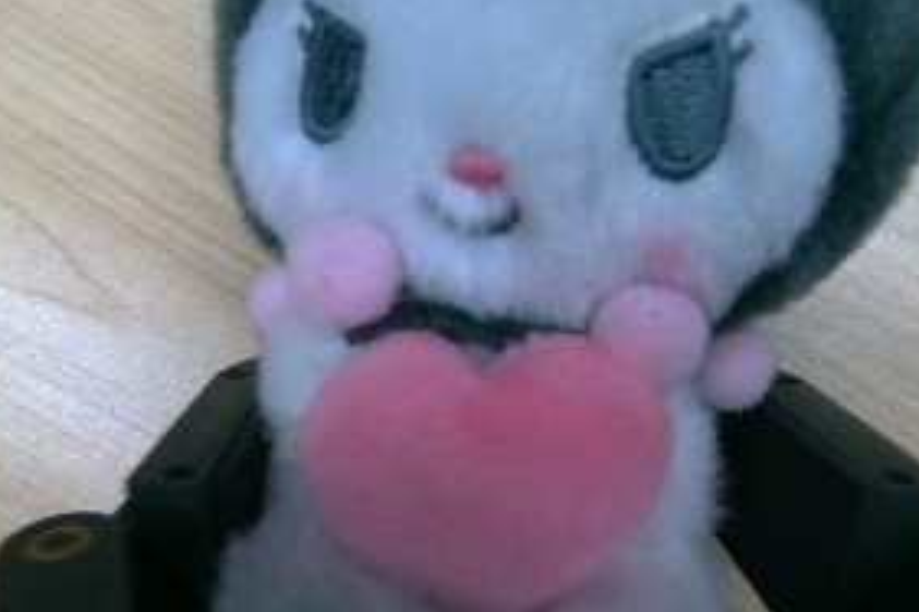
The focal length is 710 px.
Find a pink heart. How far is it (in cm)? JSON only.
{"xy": [485, 469], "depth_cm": 5.6}
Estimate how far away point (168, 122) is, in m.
0.10
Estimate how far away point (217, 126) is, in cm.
10.5
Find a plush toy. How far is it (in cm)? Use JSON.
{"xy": [560, 171], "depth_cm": 5.7}
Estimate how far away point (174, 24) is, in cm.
10.4
